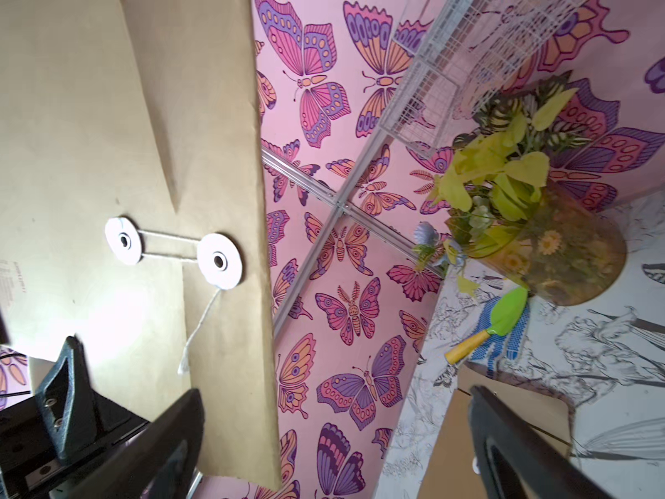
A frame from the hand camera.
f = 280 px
Query: The spot at pixel [105, 111] — depth?
1. 7 cm
2. 13 cm
3. 3 cm
4. 2 cm
Result: 2
Query: Estimate the camera's range to the spot at pixel [35, 44].
1. 14 cm
2. 8 cm
Result: 1
Query: Could you work out the distance between the spot at pixel [570, 324] and the spot at pixel [441, 457]?
1. 20 cm
2. 51 cm
3. 32 cm
4. 82 cm
Result: 3
Query: Depth estimate for the spot at pixel [452, 24], please.
1. 148 cm
2. 37 cm
3. 73 cm
4. 297 cm
Result: 2
Query: Work out whether the spot at pixel [282, 120] or the spot at pixel [441, 457] is the more distant one.
1. the spot at pixel [441, 457]
2. the spot at pixel [282, 120]
Result: 2
Query: depth from camera for the spot at pixel [570, 324]
1. 91 cm
2. 43 cm
Result: 2
